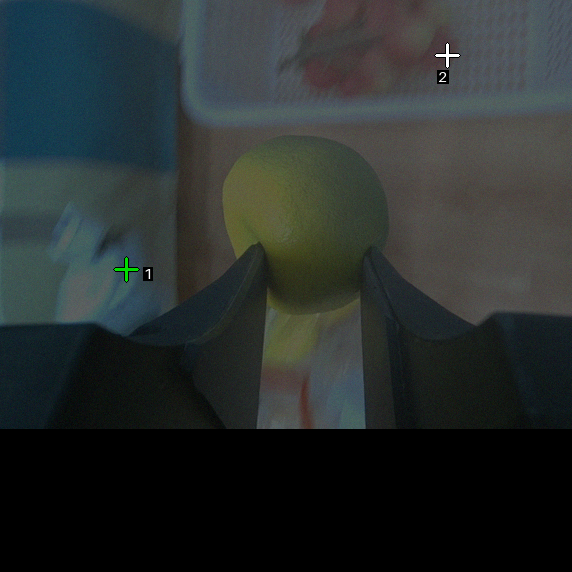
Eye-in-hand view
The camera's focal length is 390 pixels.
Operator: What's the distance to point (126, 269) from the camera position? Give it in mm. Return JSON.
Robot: {"result_mm": 194}
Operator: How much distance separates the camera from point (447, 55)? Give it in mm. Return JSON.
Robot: {"result_mm": 329}
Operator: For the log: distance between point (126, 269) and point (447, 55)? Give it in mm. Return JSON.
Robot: {"result_mm": 309}
